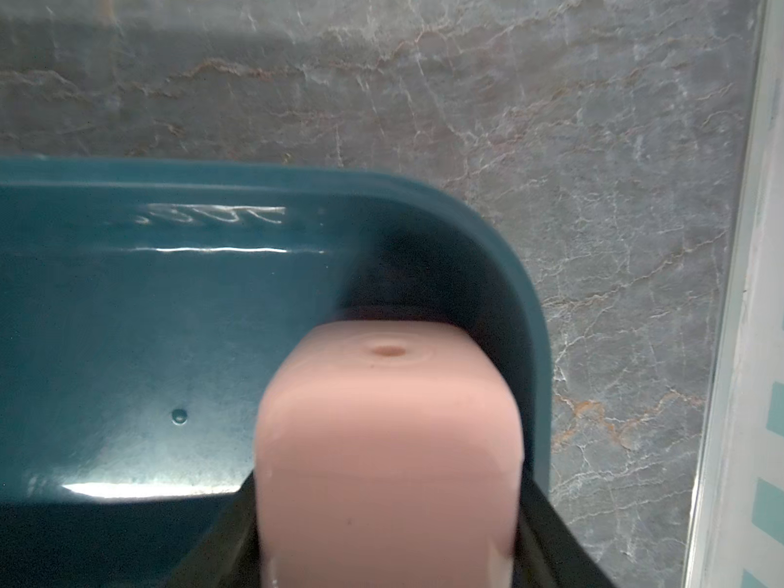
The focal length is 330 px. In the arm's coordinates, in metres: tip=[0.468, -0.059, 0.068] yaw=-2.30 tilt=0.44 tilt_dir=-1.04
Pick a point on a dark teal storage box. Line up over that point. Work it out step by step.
Dark teal storage box: pixel (73, 315)
Going straight down, the gripper lands at: (368, 399)
Error right in the image ≈ -0.117 m
Error up in the image ≈ 0.036 m
Image right, in the arm's axes = (cos(yaw), sin(yaw)) = (cos(-2.30), sin(-2.30)) = (-0.666, -0.746)
Image up, in the arm's axes = (-sin(yaw), cos(yaw)) = (0.746, -0.666)
Move = error right · image right + error up · image up = -0.117 · (-0.666, -0.746) + 0.036 · (0.746, -0.666) = (0.105, 0.063) m
New position = tip + move = (0.468, -0.059) + (0.105, 0.063) = (0.573, 0.004) m
Distance to move = √(0.105² + 0.063²) = 0.122 m
Lined up already (within 0.02 m)? 0.122 ≥ 0.02, so no
